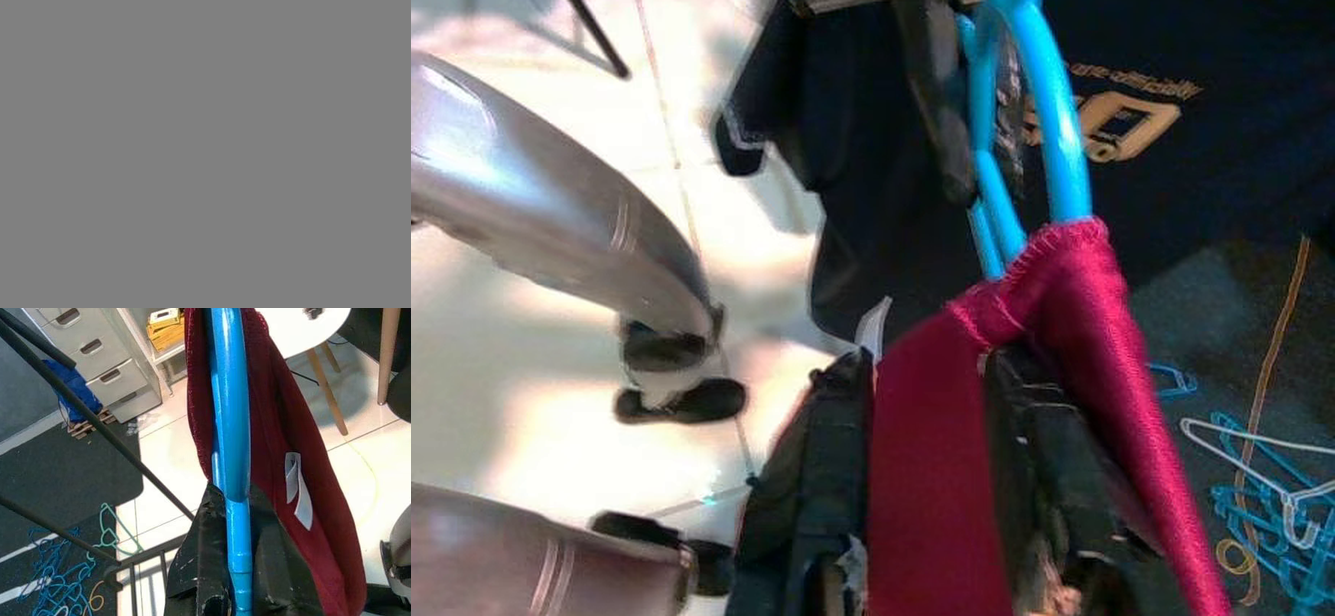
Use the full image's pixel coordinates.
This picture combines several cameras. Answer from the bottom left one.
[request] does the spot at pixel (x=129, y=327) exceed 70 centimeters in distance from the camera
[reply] yep
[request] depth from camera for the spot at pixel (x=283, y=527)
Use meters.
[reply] It's roughly 0.08 meters from the lens.
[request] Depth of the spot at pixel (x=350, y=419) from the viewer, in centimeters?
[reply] Its depth is about 108 centimeters.
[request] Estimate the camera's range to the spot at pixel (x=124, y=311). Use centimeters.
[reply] Estimated at 146 centimeters.
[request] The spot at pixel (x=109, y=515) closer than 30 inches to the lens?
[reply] nope
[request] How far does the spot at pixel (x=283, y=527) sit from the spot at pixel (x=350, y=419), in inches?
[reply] Just about 44 inches.
